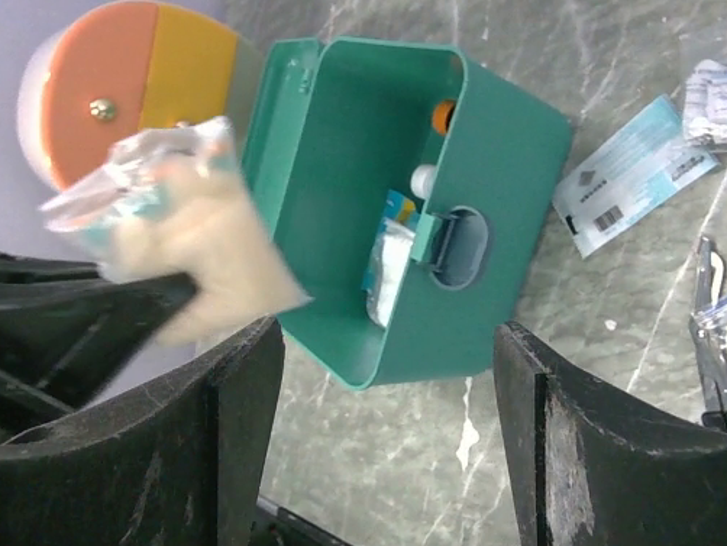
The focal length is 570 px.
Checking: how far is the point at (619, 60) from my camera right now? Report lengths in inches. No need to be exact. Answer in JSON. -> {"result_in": 14}
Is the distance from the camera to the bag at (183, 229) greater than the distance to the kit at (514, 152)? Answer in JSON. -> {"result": false}
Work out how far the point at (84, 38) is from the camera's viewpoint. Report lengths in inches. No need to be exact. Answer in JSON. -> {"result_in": 20}
